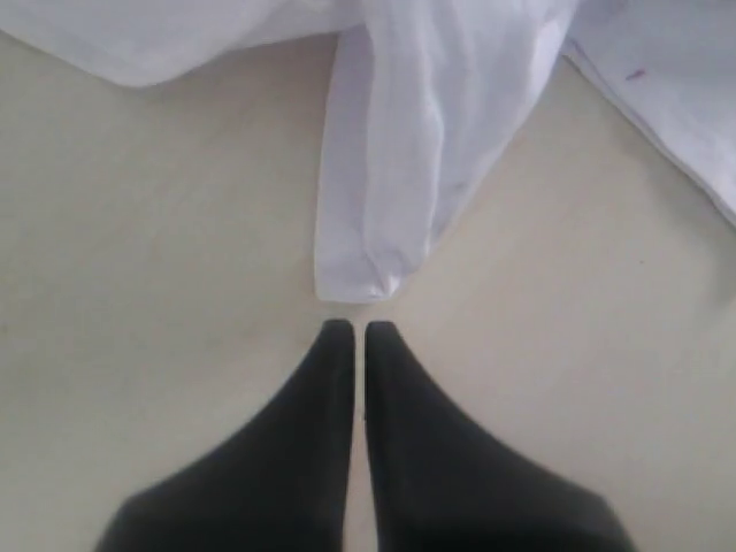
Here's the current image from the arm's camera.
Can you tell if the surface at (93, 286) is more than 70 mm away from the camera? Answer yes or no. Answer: yes
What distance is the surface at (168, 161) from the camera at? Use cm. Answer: It's roughly 17.5 cm from the lens.
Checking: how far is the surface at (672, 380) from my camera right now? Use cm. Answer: Somewhere near 23.2 cm.
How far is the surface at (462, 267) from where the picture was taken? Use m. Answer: The camera is 0.204 m from the surface at (462, 267).
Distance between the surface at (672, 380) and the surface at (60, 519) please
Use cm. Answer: It comes to 22.5 cm.
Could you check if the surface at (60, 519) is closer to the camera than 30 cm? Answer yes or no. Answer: yes
